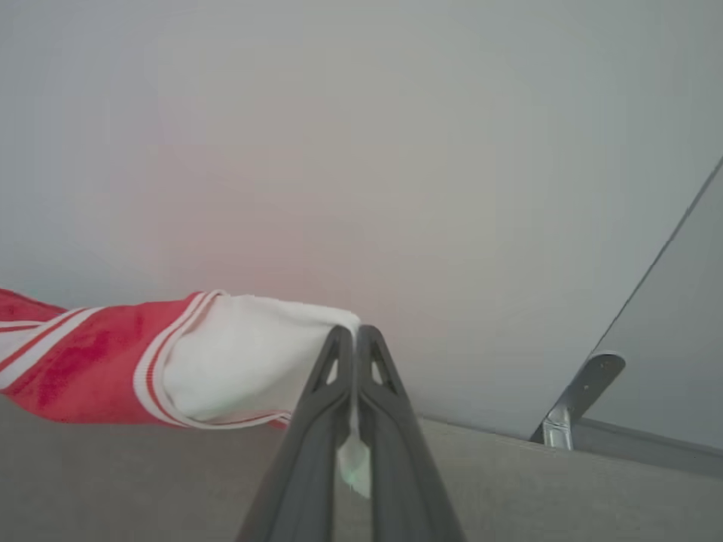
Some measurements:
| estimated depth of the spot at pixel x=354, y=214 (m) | 0.37 |
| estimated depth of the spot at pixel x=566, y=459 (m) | 0.25 |
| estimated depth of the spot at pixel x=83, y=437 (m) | 0.27 |
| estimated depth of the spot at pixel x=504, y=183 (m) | 0.33 |
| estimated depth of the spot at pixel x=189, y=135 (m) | 0.35 |
